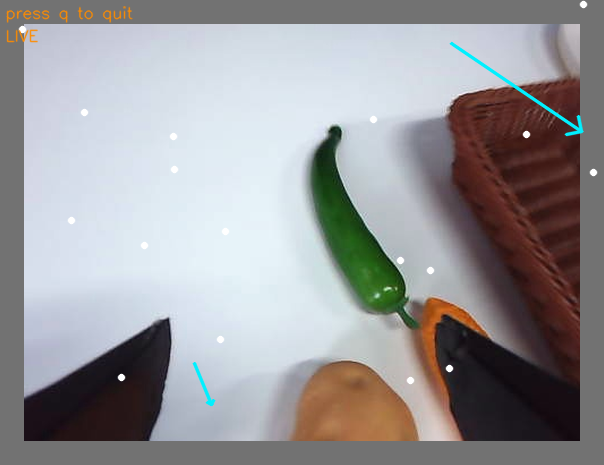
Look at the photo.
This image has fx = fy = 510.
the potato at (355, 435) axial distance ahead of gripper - 76 mm
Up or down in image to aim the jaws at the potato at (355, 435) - Down
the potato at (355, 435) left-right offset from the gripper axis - 24 mm to the right
